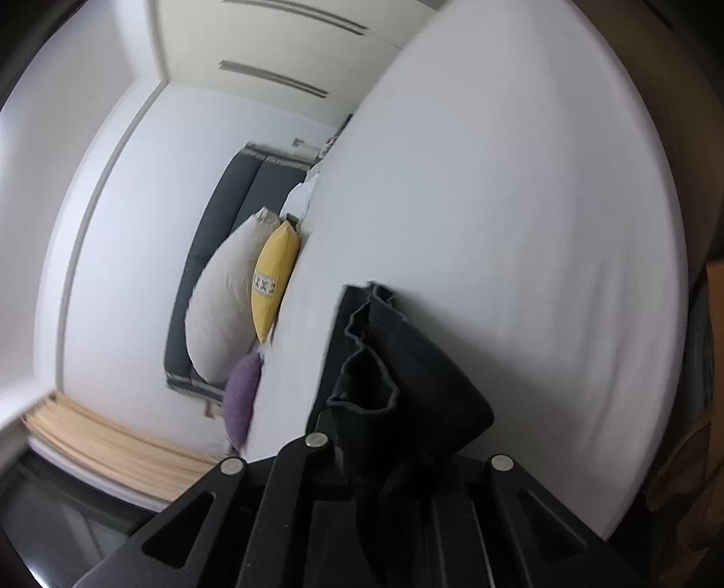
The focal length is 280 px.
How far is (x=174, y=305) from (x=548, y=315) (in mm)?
2343

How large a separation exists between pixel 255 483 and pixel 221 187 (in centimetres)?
241.9

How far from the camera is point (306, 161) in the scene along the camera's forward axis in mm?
2155

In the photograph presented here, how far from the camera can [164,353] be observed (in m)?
1.849

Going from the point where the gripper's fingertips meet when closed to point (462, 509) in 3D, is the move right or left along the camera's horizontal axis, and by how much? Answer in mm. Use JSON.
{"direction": "right", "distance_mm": 23}

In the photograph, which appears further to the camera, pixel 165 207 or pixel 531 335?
pixel 165 207

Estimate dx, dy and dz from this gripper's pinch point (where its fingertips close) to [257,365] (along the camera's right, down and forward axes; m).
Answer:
(-0.436, 0.182, 0.966)

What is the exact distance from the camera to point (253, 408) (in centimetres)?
107.6

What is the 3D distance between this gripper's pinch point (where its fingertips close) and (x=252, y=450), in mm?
954

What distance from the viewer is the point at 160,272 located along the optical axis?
187.6cm

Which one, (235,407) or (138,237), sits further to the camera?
(138,237)

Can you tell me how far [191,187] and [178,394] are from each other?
1.799 metres

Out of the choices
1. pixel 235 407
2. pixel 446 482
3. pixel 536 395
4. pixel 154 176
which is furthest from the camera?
pixel 154 176

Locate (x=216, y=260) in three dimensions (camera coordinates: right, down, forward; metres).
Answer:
(-0.821, -0.295, 1.411)

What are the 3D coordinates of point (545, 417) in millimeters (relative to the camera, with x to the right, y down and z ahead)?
(90, 52, 108)

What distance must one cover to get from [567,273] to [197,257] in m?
2.301

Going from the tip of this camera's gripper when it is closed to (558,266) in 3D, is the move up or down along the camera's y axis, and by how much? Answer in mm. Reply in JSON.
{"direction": "up", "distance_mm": 64}

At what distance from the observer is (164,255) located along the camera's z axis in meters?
1.878

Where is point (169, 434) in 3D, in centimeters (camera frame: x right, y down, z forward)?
(-176.2, 112.0, 193.0)

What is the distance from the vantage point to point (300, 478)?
63 mm

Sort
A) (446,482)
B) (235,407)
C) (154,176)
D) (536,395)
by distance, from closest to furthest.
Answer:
1. (446,482)
2. (536,395)
3. (235,407)
4. (154,176)

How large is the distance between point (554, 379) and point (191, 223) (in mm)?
2502

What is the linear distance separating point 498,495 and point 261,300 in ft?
3.437

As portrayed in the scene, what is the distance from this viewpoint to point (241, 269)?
1.326 m

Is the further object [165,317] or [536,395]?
[165,317]

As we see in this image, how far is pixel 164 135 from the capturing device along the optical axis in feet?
5.619

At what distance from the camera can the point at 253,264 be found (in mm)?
1321
